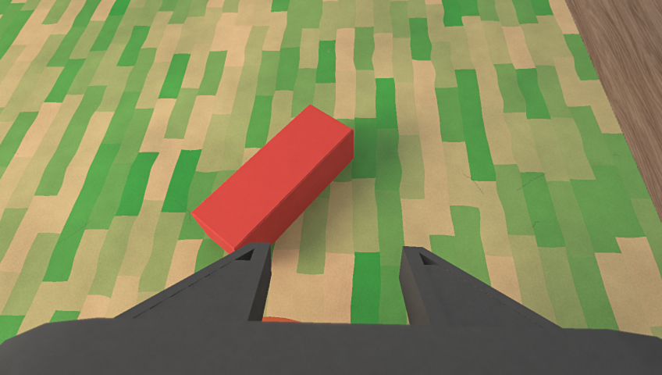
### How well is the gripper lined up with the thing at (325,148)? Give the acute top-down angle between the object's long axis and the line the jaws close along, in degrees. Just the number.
51

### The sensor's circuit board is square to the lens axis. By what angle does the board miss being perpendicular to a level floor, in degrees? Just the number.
59

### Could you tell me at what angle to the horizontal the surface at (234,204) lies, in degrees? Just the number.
0

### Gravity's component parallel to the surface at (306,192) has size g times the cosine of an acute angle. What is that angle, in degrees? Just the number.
0

